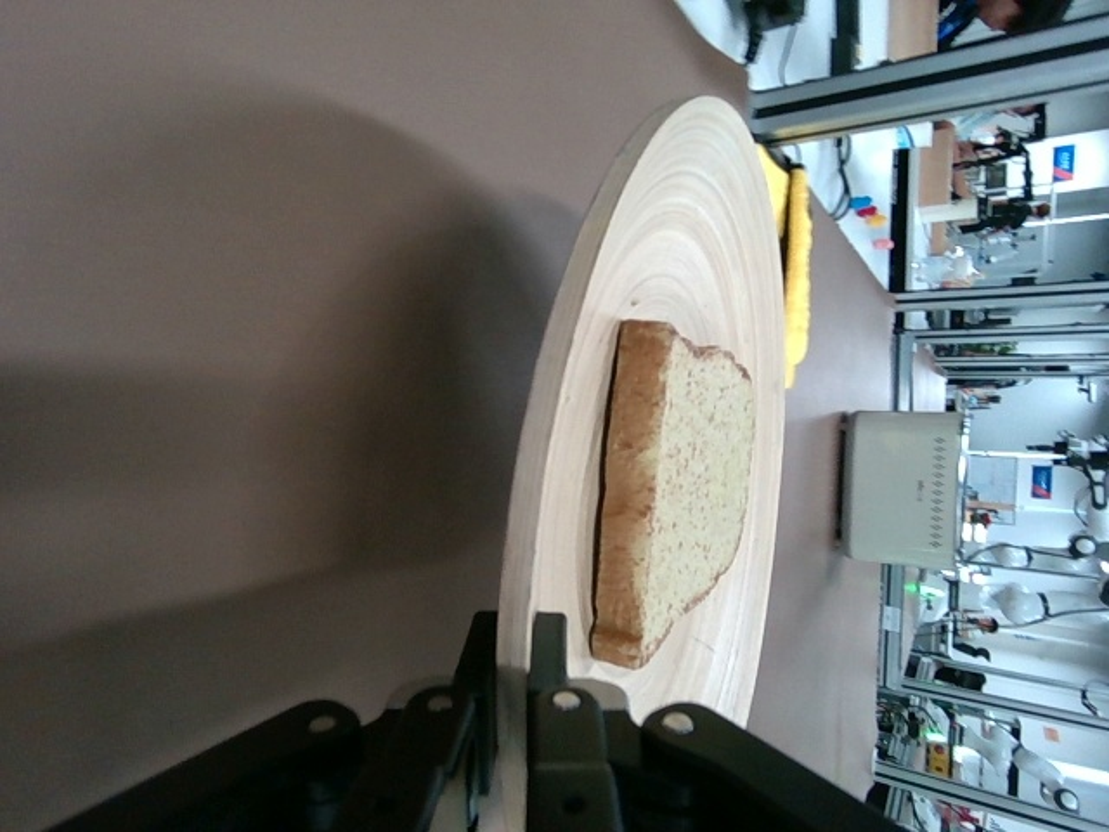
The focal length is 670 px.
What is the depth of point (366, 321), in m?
0.24
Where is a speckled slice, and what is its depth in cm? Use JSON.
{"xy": [674, 486], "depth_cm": 24.0}
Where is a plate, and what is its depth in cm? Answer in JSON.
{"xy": [674, 226], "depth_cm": 24.2}
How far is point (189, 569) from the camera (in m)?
0.19
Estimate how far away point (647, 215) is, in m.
0.22
